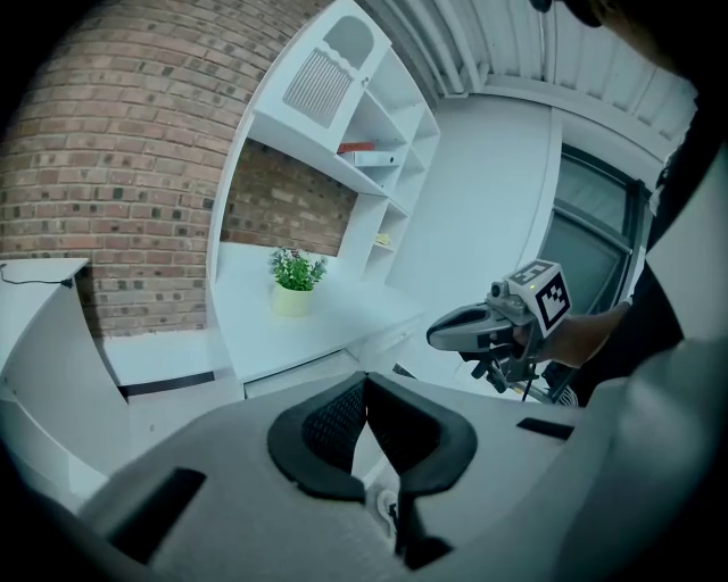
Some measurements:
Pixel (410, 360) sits 138.2 centimetres from the camera.
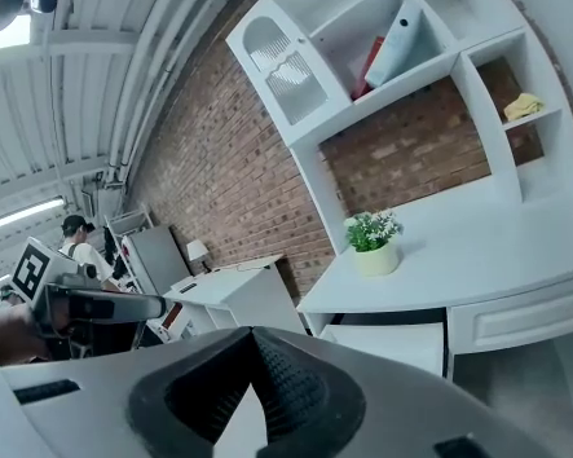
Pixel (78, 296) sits 12.3 centimetres from the camera.
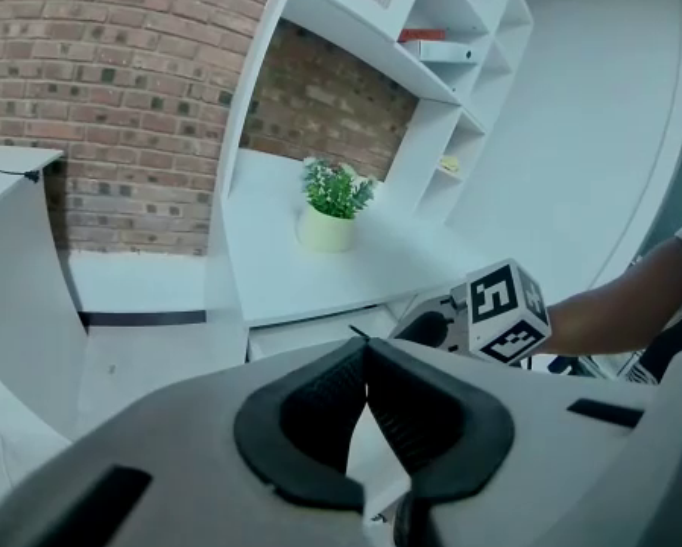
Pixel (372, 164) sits 99.4 centimetres from the camera.
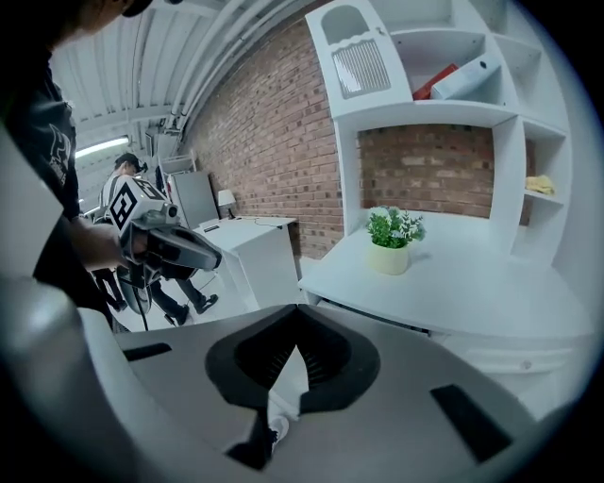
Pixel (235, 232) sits 107.5 centimetres from the camera.
